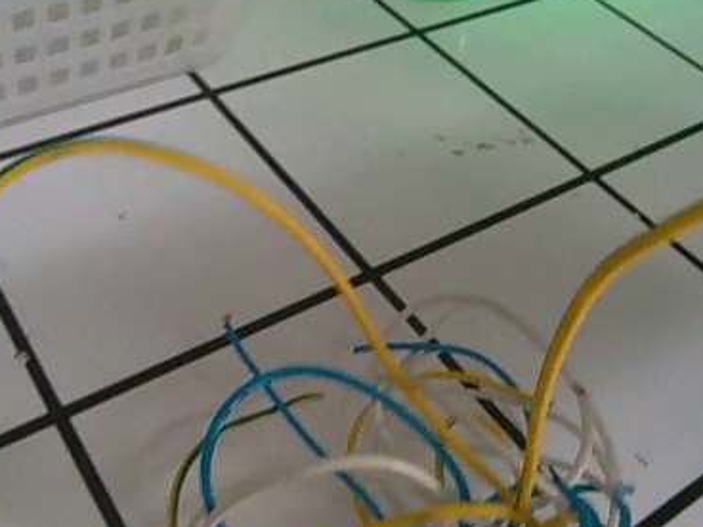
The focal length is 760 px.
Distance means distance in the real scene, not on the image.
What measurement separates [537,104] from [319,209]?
0.363 feet

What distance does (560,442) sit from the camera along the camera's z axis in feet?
0.663

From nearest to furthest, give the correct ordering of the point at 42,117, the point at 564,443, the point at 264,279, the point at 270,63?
the point at 564,443, the point at 264,279, the point at 42,117, the point at 270,63

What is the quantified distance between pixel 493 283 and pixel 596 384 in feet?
0.140

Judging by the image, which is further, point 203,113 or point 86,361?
point 203,113

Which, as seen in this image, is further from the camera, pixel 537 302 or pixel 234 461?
pixel 537 302

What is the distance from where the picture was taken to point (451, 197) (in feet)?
0.857

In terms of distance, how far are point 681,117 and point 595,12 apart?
0.077m

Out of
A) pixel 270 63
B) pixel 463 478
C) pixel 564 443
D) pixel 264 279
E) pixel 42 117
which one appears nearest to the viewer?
pixel 463 478

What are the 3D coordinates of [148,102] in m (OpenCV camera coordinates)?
(-0.073, -0.058, 0.270)

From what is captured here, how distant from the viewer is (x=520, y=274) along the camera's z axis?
242 millimetres

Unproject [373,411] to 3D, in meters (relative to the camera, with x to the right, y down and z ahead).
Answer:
(0.006, 0.039, 0.198)

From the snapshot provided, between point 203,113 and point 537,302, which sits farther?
point 203,113

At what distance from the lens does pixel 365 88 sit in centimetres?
29.5

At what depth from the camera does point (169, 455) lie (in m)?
0.180

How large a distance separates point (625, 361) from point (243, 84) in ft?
0.541

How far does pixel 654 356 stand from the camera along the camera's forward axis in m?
0.228

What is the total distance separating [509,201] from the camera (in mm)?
264

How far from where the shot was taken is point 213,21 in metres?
0.265

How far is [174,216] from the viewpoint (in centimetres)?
23.4

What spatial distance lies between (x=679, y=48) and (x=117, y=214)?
0.852 feet

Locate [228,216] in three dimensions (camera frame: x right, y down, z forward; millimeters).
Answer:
(-39, -15, 238)

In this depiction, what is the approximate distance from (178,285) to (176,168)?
5.1 cm
